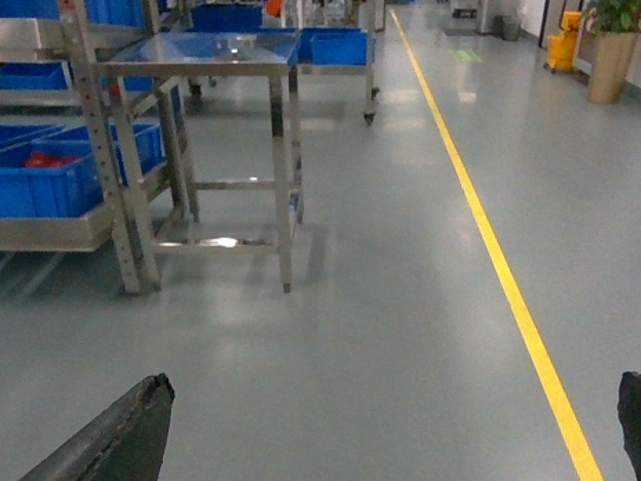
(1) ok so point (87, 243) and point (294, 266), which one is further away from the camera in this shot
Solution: Point (294, 266)
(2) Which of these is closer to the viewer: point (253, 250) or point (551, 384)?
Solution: Point (551, 384)
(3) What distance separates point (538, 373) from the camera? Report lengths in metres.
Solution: 1.57 metres
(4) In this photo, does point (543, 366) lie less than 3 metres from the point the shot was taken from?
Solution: Yes
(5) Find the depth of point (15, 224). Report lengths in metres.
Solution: 1.70 metres
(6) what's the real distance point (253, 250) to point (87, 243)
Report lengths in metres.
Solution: 0.52 metres
